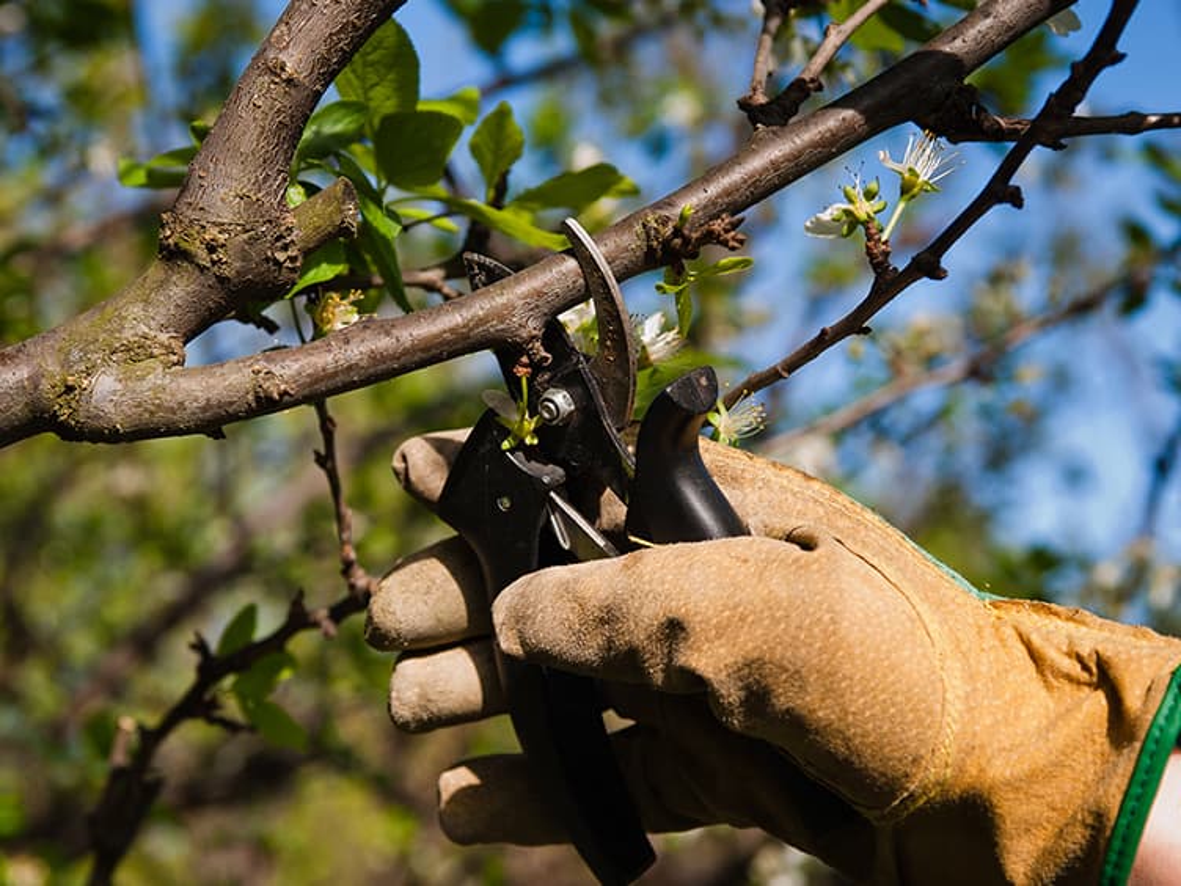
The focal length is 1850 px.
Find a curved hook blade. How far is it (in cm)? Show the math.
Position in the image: (610, 329)
Edges: (572, 219), (625, 426)
Span in the image = sqrt((625 - 572)^2 + (426 - 219)^2) = 214 px
Physical span ≈ 6.0 cm
Depth = focal length * physical span / span in the image = 1850 * 6.0 / 214 = 51.9 cm
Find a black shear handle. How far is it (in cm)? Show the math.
Position in the image: (679, 470)
Edges: (677, 541), (682, 376)
Span in the image = sqrt((682 - 677)^2 + (541 - 376)^2) = 165 px
Physical span ≈ 4.6 cm
Depth = focal length * physical span / span in the image = 1850 * 4.6 / 165 = 51.6 cm
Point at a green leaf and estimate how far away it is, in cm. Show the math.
Position in the image: (577, 189)
Edges: (509, 201), (630, 179)
Span in the image = sqrt((630 - 509)^2 + (201 - 179)^2) = 123 px
Physical span ≈ 3.9 cm
Depth = focal length * physical span / span in the image = 1850 * 3.9 / 123 = 58.7 cm
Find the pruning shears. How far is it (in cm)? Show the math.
Position in the image: (561, 530)
Edges: (580, 228), (594, 874)
Span in the image = sqrt((594 - 580)^2 + (874 - 228)^2) = 646 px
Physical span ≈ 18.8 cm
Depth = focal length * physical span / span in the image = 1850 * 18.8 / 646 = 53.8 cm
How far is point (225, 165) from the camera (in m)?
0.493
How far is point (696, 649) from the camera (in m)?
0.488
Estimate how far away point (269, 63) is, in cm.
49.3
